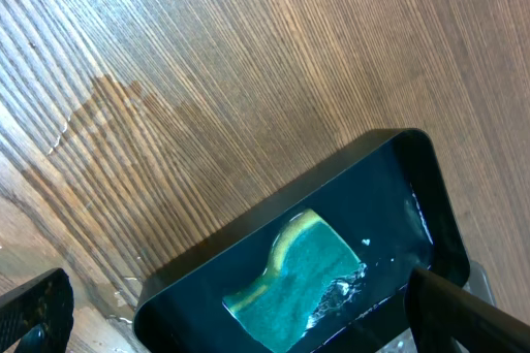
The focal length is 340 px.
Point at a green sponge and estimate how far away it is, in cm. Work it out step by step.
Position in the image: (313, 258)
Opposite edges: (249, 333), (335, 231)
Size in the image = √((335 − 249)² + (333 − 231)²) = 133 px
Actual size ≈ 11.0 cm
Distance = focal length × actual size ÷ size in the image = 340 × 11.0 ÷ 133 = 28.1 cm
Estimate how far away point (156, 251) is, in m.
0.27
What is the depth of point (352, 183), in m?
0.30
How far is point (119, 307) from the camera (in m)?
0.28
